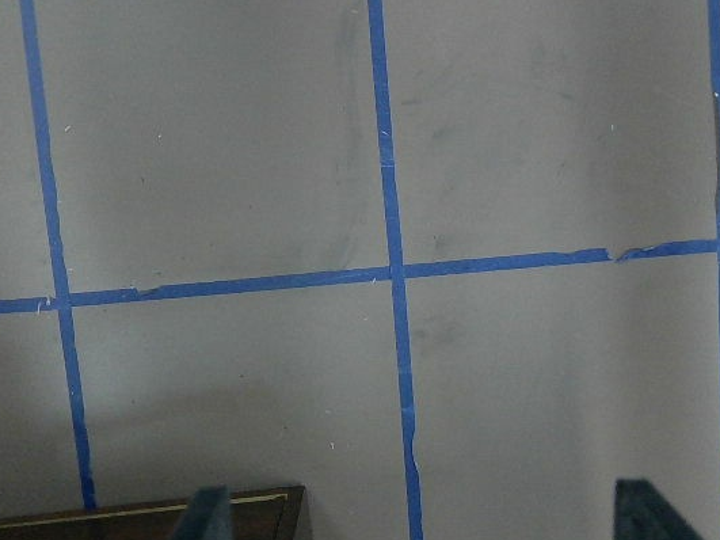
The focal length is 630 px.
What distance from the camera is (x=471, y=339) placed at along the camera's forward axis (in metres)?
0.463

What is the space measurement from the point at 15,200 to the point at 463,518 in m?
0.406

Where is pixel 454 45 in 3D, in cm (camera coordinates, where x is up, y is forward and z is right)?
(15.7, 44.0, 6.7)

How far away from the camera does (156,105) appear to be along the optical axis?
44.7cm

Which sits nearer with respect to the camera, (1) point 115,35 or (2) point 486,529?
(1) point 115,35

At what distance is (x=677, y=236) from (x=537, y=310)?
114 mm

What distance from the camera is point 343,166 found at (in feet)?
1.477

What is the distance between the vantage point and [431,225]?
1.490 feet

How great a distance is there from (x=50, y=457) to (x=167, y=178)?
22.9cm

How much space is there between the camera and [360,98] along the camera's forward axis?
44.5 cm

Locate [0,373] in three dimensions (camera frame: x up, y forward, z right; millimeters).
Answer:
(-77, 470, -266)

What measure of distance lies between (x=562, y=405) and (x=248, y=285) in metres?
0.249

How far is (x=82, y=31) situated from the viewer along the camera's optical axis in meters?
0.442

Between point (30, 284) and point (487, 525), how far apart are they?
1.264 feet

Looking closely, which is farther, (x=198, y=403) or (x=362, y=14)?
(x=198, y=403)

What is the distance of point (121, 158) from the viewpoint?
451mm

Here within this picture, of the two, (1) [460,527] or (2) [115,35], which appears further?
(1) [460,527]

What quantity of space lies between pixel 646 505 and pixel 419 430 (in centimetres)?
35.1

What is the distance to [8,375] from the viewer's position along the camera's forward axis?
47.0 cm

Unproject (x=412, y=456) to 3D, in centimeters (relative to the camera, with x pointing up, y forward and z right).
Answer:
(-14.0, 47.4, 4.0)

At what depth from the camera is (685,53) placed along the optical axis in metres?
0.438
